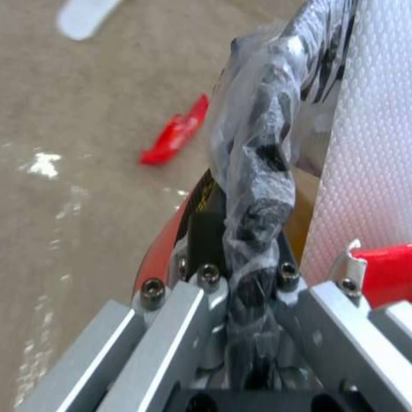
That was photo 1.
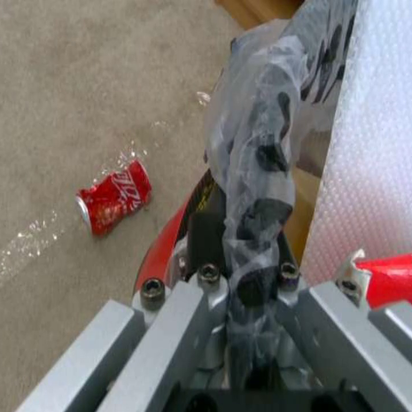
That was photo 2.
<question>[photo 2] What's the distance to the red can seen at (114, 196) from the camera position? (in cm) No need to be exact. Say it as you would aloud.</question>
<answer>forty-eight centimetres</answer>
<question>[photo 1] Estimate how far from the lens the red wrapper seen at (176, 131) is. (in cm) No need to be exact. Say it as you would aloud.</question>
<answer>fifty-eight centimetres</answer>
